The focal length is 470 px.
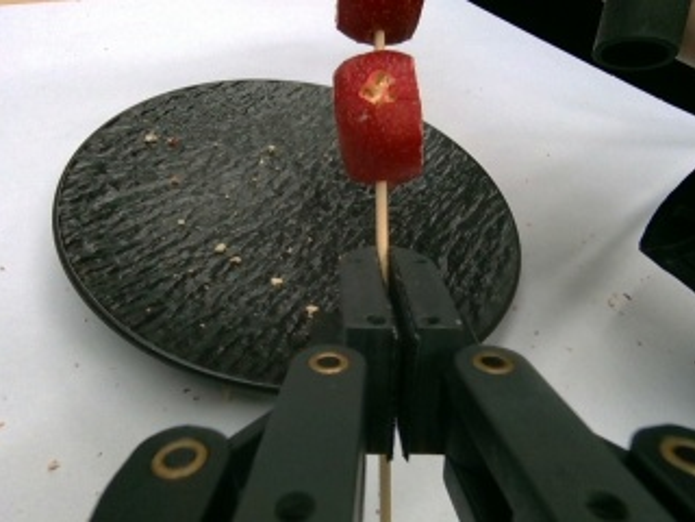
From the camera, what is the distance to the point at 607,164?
33.9cm

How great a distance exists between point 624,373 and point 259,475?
0.208 m

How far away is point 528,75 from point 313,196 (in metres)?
0.292

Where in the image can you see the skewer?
(378, 222)

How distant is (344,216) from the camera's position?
0.768ft

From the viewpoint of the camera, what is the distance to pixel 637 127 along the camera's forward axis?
0.389 m

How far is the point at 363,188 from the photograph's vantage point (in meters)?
0.252

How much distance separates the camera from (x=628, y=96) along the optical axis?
43.1 cm

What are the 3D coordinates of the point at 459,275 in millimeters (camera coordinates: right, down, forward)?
(49, 6, 210)

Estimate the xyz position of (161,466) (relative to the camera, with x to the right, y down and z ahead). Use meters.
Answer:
(-0.022, 0.024, 0.055)

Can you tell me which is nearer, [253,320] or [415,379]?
[415,379]

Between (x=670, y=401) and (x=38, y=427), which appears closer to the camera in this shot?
(x=38, y=427)

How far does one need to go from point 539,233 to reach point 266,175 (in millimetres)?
156

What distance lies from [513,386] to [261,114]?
0.241m

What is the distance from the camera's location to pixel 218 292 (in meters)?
0.184

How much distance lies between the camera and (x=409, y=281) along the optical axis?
91 millimetres

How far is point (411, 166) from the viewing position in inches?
3.87

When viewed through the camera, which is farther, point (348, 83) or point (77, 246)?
point (77, 246)
